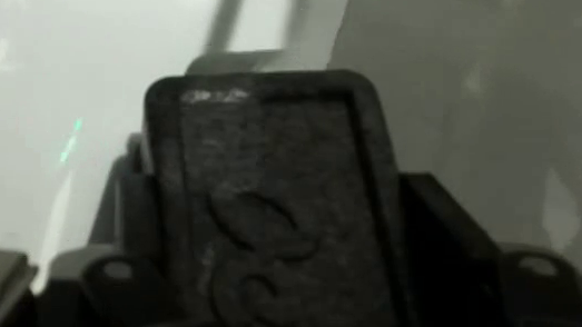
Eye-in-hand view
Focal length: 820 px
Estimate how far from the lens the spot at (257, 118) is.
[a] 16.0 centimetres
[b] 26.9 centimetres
[a] 16.0 centimetres

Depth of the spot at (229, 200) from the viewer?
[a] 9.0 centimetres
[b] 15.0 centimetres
[b] 15.0 centimetres

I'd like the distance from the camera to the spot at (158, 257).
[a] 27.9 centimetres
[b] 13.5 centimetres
[b] 13.5 centimetres

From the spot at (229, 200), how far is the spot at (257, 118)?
1.9 centimetres

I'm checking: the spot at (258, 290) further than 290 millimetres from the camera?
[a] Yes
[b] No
[b] No

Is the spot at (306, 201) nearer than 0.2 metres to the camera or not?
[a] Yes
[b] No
[a] Yes

